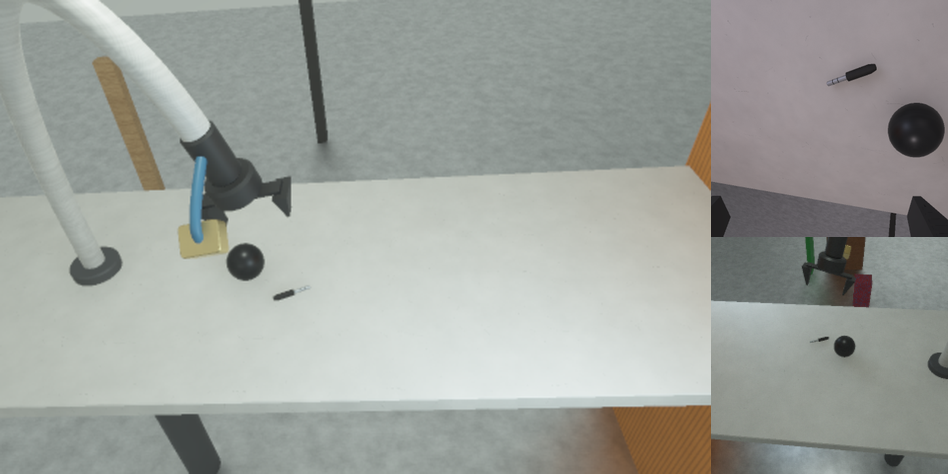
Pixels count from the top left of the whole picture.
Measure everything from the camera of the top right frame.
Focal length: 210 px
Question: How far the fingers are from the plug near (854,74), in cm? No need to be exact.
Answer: about 18 centimetres

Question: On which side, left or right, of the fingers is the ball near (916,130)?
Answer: right

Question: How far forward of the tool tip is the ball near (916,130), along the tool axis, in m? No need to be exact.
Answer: about 0.12 metres

